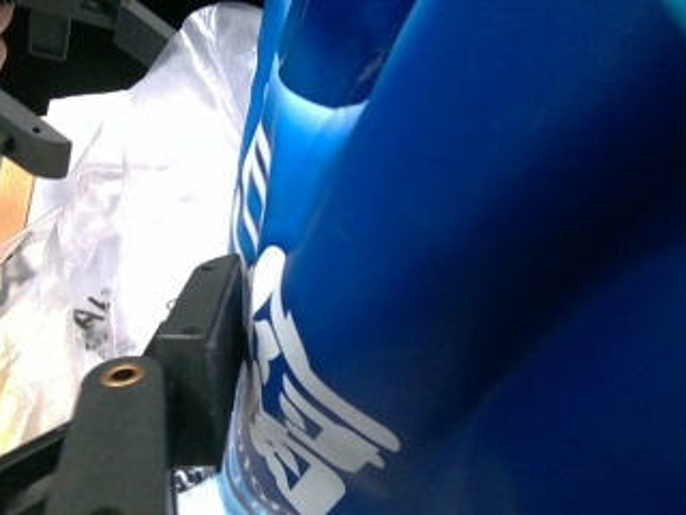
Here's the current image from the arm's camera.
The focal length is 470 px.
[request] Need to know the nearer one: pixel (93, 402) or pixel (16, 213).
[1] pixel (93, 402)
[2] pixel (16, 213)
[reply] 1
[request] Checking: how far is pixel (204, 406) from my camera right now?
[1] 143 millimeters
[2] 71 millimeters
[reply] 2
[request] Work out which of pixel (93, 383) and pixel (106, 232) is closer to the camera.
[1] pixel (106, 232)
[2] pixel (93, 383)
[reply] 2
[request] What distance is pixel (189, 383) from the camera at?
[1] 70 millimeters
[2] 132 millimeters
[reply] 1
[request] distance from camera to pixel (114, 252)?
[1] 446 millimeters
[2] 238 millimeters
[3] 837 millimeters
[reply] 2
